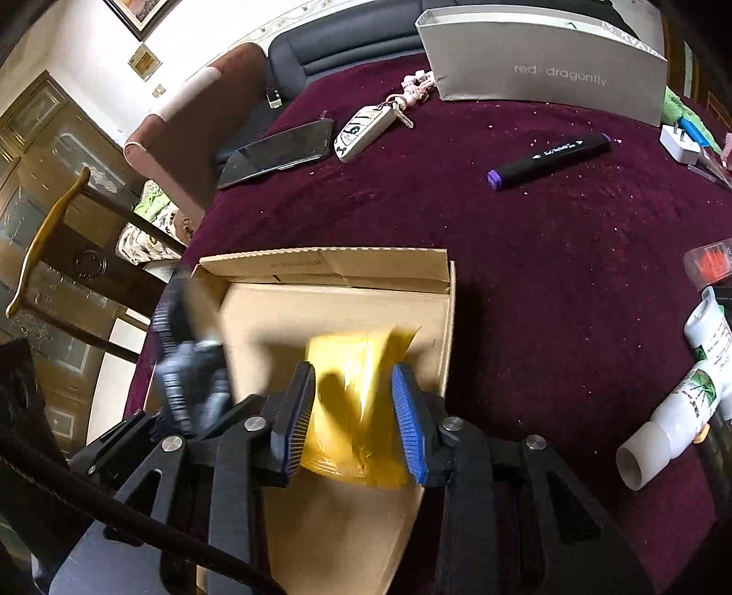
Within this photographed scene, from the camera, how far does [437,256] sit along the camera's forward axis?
0.133 metres

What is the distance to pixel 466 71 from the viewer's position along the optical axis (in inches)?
7.61

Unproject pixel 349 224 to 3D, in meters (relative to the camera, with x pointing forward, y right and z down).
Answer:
(0.211, -0.002, -0.059)

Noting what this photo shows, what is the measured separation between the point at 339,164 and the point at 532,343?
8.97 inches

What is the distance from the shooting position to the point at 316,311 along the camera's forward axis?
18.4 centimetres

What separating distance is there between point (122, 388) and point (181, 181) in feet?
5.335

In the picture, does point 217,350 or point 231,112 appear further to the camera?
point 231,112

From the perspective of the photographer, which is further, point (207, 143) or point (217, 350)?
point (207, 143)

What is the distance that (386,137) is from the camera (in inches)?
9.56

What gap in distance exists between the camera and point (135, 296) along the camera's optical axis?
59.3 centimetres

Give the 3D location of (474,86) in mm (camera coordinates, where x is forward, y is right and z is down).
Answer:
(206, 126, -220)

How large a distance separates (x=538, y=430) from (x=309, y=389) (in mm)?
112

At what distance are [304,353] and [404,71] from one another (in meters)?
0.403

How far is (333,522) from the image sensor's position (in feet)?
0.395

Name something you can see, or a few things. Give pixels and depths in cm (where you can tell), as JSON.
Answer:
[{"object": "purple cap", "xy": [549, 159], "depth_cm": 15.1}, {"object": "shallow cardboard box", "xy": [347, 269], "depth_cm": 16.6}, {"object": "white car key", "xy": [362, 133], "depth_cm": 23.8}, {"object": "grey shoe box", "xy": [545, 63]}, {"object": "black phone", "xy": [279, 151], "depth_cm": 29.2}, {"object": "yellow packet", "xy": [357, 389], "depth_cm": 11.7}]

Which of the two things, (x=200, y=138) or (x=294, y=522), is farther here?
(x=200, y=138)

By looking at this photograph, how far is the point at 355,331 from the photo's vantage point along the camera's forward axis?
168 millimetres

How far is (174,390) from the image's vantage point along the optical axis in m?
0.116
